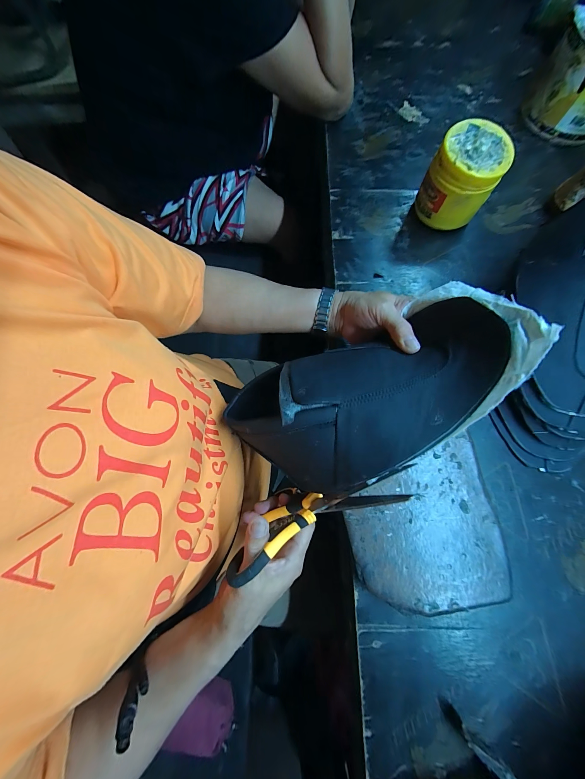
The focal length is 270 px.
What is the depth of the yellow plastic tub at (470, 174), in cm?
37.8
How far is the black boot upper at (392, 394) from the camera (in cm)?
22.9
